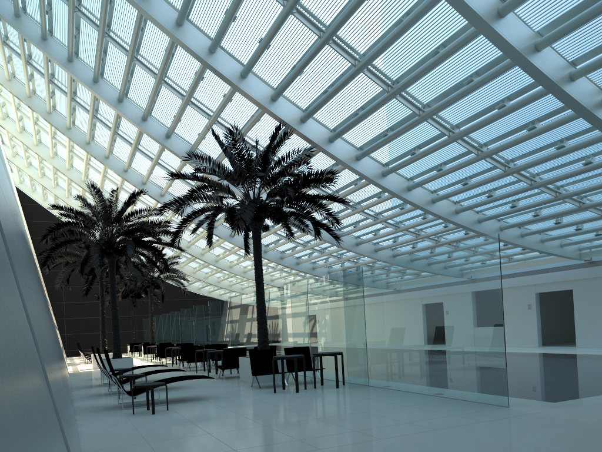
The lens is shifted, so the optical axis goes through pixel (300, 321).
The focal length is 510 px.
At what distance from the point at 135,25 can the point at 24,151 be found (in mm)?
20414

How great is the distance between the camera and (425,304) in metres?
9.44

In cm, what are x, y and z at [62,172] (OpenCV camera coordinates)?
(-1309, -819, 2814)

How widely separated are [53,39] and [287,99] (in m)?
9.05

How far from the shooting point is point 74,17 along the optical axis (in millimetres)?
14962

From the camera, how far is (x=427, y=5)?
9148mm

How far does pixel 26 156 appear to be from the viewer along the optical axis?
30893mm

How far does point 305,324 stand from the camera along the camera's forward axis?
13874 millimetres

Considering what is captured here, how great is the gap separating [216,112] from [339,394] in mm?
9940

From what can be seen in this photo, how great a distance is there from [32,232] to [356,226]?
96.4ft

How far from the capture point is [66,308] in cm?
3958

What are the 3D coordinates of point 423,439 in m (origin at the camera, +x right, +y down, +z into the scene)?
(1.44, 1.38, 6.01)

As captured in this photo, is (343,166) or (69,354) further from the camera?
(69,354)

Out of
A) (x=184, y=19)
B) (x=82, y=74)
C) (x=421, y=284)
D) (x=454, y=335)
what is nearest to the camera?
(x=454, y=335)

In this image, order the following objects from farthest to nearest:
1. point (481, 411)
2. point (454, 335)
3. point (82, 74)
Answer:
point (82, 74), point (454, 335), point (481, 411)

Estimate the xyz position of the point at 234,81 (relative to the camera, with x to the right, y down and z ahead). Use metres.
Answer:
(-1.71, -6.19, 13.24)

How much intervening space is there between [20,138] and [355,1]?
24089 millimetres

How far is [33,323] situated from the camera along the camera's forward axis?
4250 millimetres

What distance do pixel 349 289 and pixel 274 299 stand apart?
5.29m

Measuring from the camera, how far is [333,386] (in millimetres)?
11634

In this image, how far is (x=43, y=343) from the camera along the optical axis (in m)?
4.91

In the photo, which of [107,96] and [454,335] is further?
[107,96]

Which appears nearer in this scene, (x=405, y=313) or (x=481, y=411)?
(x=481, y=411)
